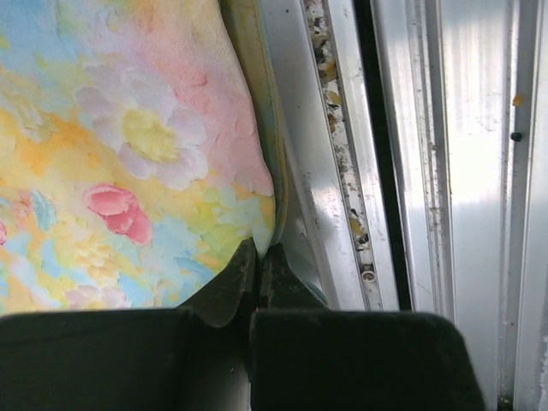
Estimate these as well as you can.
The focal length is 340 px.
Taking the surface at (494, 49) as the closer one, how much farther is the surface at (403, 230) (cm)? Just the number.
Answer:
4.0
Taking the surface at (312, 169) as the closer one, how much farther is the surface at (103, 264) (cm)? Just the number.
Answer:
3.8
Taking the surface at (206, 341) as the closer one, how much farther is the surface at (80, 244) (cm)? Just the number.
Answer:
13.5
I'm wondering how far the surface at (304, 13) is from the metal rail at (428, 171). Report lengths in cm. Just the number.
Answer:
7.7
